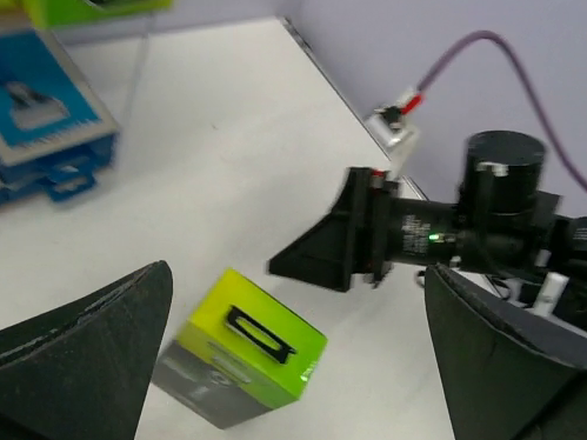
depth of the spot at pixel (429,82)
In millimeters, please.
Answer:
Depth: 735 millimeters.
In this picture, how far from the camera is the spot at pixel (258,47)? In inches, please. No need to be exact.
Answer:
Depth: 30 inches.
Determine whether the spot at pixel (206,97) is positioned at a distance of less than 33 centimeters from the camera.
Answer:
Nope
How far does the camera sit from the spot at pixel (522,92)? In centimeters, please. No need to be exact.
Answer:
Close to 64 centimeters.
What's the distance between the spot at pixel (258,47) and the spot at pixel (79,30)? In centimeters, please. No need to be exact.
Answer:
Straight line: 28 centimeters.
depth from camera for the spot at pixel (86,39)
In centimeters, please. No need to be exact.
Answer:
Roughly 61 centimeters.
